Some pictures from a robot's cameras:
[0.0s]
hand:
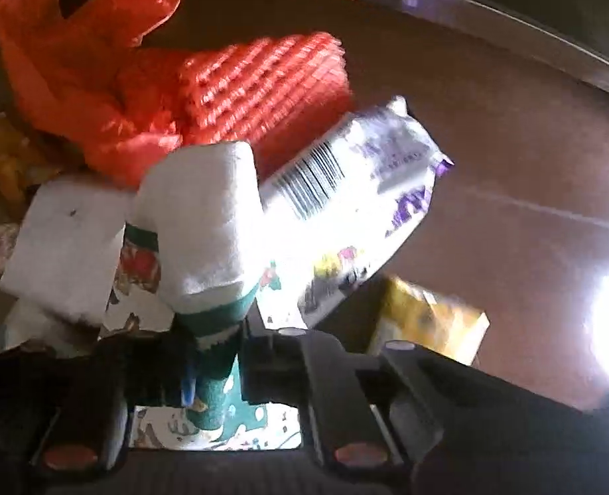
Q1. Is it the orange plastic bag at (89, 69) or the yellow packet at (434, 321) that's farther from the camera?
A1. yellow packet

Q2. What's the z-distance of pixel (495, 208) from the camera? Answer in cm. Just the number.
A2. 30.6

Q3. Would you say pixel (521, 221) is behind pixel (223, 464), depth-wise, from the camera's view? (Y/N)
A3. Y.

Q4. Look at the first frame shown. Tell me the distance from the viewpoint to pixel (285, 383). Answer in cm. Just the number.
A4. 9.6

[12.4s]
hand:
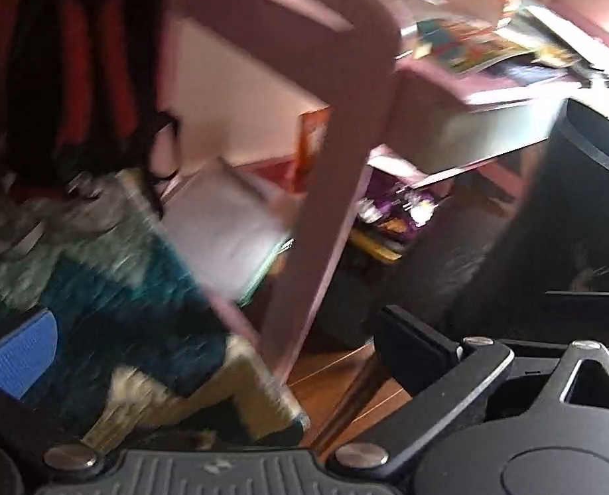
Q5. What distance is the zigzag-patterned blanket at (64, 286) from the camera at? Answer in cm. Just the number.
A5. 59.6

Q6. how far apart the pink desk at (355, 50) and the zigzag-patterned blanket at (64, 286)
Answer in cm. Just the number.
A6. 46.4

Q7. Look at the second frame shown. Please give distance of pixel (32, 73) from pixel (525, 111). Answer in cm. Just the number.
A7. 66.9

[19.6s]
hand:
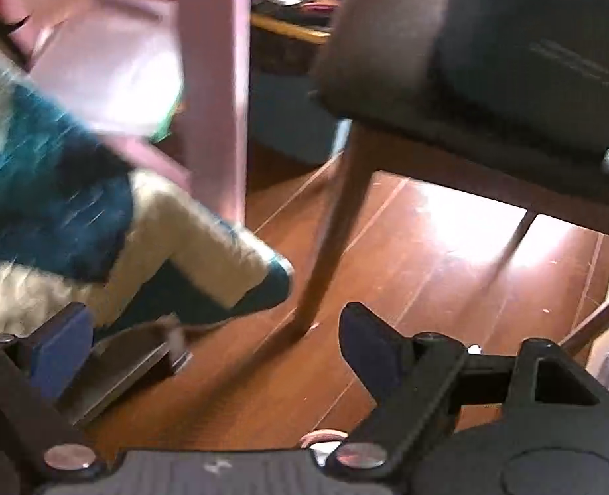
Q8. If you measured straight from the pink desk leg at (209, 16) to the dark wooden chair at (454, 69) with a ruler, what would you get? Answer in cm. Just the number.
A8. 20.9

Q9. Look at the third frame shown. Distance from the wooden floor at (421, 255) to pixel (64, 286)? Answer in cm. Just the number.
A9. 66.1

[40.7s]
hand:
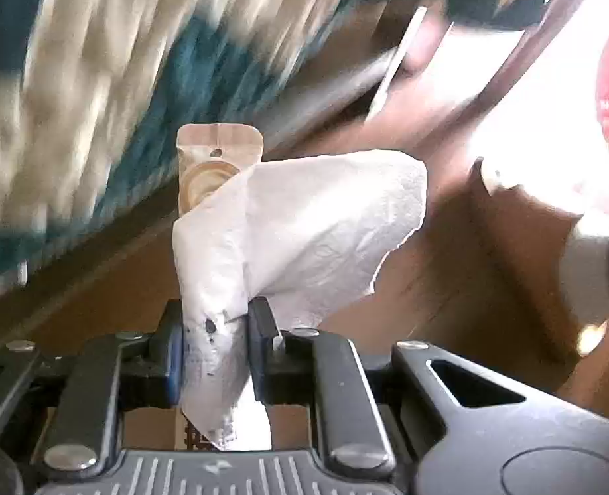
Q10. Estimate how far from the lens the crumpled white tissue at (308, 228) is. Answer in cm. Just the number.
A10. 15.3

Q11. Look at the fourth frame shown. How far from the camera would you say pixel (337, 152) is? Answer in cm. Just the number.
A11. 52.4

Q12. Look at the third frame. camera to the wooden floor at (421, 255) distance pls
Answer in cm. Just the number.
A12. 88.4

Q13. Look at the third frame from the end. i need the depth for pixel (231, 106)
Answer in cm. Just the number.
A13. 100.5

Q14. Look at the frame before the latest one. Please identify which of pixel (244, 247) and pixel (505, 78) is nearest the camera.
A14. pixel (505, 78)

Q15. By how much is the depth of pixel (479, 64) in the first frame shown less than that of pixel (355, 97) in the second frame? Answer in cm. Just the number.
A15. 19.5

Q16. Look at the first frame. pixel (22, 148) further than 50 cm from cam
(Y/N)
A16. N.

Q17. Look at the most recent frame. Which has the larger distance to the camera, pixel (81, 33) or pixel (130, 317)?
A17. pixel (130, 317)

